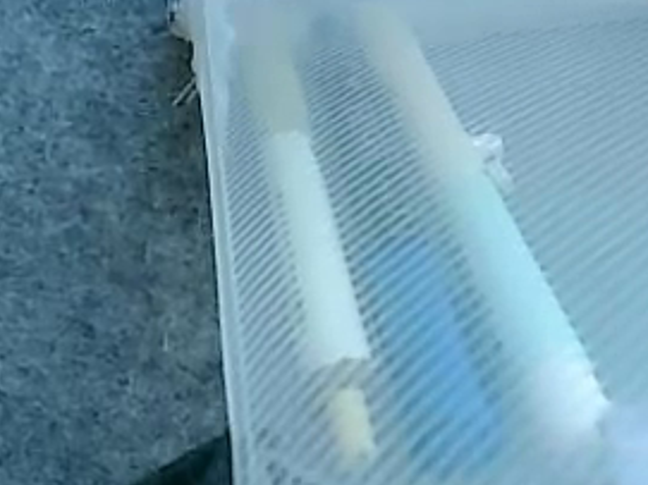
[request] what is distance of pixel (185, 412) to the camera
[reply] Around 11 in.
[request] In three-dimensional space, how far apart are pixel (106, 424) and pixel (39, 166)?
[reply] Around 3 in.
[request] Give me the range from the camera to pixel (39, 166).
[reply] Around 11 in.
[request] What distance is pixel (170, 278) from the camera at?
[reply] Around 11 in.
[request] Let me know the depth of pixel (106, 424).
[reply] Around 11 in.
